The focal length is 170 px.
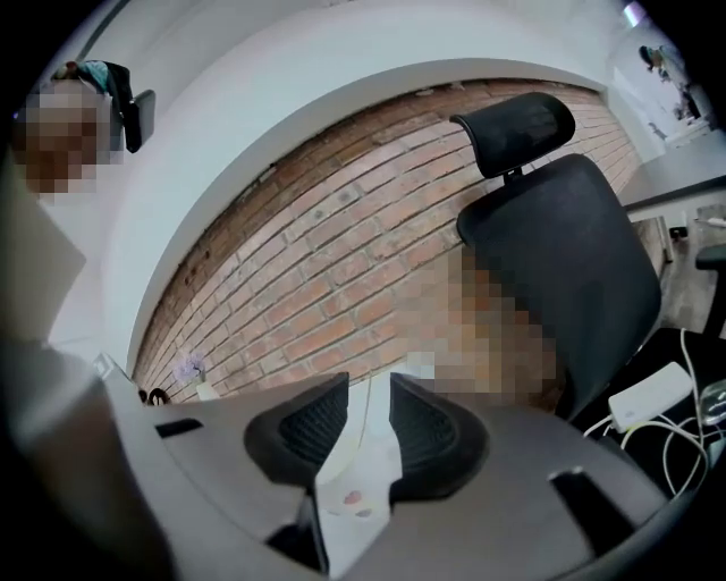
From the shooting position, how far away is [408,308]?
42.4cm

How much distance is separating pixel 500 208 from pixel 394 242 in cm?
25.7

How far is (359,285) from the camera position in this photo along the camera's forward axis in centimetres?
44.0

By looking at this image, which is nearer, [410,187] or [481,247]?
[481,247]

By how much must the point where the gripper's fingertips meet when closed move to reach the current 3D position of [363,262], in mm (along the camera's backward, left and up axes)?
(-330, -4, 123)

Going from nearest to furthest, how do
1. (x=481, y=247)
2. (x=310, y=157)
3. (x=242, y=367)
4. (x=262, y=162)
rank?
(x=481, y=247), (x=262, y=162), (x=310, y=157), (x=242, y=367)

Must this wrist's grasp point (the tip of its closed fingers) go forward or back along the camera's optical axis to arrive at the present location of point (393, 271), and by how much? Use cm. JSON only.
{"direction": "forward", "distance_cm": 32.0}

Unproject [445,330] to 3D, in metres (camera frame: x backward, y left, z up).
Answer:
(-0.413, -0.208, -0.106)

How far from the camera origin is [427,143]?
398mm

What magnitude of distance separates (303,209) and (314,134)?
27.3cm

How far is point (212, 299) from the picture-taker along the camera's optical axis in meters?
0.525

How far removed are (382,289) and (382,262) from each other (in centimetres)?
6.9

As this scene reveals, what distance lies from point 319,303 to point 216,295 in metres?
0.435

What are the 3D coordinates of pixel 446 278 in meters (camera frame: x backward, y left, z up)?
(-0.408, -0.206, 0.029)

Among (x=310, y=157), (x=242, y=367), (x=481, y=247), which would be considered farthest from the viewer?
(x=242, y=367)

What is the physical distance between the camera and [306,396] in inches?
2.94

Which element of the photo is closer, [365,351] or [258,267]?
[365,351]

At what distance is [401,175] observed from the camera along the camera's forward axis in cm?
41.4

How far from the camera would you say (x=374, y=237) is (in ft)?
1.414

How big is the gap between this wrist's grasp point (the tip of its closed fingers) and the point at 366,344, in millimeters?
348

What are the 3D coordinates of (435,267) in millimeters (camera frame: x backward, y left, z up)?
(-411, -177, 57)

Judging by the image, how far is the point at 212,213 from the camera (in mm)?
442

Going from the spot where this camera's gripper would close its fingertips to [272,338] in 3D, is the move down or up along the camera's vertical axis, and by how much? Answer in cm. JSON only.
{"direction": "down", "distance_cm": 9.9}

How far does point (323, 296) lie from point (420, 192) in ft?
1.256

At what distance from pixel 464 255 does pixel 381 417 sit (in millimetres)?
508

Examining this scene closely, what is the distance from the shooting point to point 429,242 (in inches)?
16.19

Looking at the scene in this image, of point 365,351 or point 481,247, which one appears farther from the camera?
point 365,351
